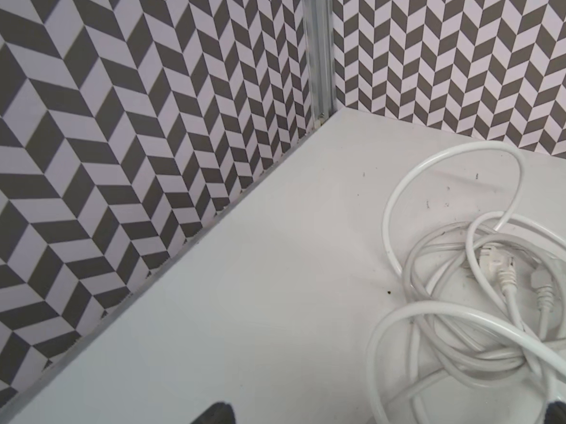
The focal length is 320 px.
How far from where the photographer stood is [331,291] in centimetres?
28.3

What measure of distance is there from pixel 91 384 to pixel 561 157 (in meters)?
0.597

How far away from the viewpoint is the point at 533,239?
284mm

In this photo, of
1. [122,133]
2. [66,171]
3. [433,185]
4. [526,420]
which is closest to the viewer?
[526,420]

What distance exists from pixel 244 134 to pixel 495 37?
364 millimetres

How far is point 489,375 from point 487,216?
153 millimetres

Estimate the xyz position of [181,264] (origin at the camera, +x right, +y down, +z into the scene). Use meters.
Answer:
(-0.088, 0.049, 0.341)

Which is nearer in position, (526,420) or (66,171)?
(526,420)

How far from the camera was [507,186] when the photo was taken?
0.357m

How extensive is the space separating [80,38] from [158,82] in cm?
6.3

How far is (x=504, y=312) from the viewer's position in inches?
8.05

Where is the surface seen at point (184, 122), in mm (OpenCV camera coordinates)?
(-92, -84, 384)

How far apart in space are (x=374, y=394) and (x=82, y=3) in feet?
1.076

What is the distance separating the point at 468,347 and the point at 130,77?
34.5 cm

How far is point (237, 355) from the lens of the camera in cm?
25.7

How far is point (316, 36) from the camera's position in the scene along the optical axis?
51.9 cm

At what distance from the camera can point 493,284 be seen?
0.762 ft

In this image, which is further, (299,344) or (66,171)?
(66,171)

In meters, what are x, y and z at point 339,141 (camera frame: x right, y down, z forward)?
(0.090, -0.098, 0.489)

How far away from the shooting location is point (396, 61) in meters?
0.498

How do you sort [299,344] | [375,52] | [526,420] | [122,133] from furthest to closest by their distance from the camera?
[375,52] → [122,133] → [299,344] → [526,420]

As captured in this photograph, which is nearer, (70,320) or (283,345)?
(283,345)

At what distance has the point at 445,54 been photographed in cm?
44.6
